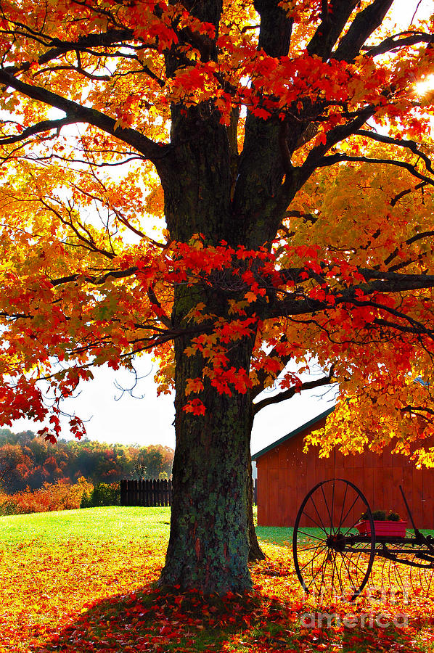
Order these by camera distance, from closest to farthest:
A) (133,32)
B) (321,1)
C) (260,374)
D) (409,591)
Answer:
(133,32), (321,1), (409,591), (260,374)

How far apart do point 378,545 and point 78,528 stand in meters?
13.3

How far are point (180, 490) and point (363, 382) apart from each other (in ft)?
19.3

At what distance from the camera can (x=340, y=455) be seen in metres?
23.4

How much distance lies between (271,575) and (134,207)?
9.49m

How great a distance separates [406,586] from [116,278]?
27.2 feet

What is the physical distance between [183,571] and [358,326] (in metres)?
4.49

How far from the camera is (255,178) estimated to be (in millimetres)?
9469

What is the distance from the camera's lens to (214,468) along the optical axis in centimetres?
865

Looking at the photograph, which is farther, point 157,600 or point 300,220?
point 300,220

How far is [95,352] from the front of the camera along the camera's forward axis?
25.0 feet

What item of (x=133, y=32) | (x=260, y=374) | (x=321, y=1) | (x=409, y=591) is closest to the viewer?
(x=133, y=32)

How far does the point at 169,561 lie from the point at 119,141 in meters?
9.11

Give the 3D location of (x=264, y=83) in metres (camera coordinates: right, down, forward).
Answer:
(0.62, -3.16, 7.51)

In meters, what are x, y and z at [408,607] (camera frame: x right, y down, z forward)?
(3.17, 4.65, 9.57)

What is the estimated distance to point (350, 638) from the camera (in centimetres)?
752

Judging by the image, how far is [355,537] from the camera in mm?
8430

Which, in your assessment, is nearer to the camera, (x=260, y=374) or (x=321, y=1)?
(x=321, y=1)

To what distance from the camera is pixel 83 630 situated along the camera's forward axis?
25.3 ft

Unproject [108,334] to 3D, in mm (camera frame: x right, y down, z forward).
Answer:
(-1461, 103, 7797)

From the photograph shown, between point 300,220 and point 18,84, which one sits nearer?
point 18,84

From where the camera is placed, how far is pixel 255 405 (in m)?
14.5

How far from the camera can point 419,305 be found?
37.0 feet
